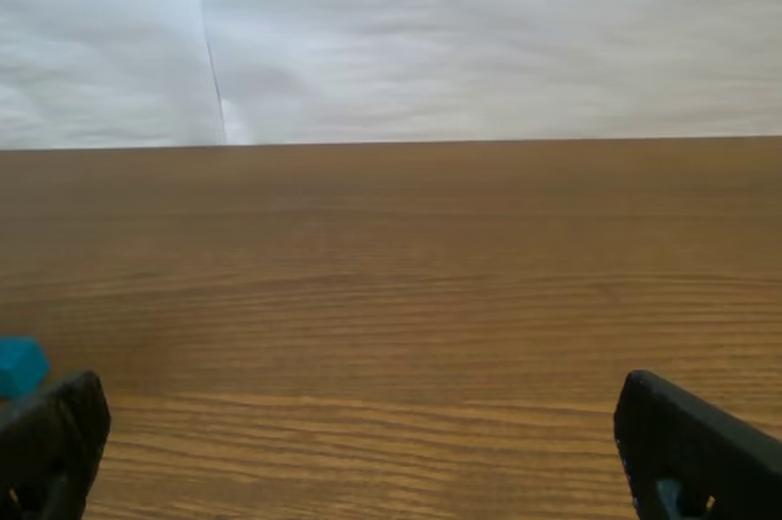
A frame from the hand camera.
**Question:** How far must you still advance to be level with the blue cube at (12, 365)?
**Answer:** It's 167 mm.

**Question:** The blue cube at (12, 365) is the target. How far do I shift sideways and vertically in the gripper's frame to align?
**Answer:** The gripper should go 215 mm left and 148 mm down.

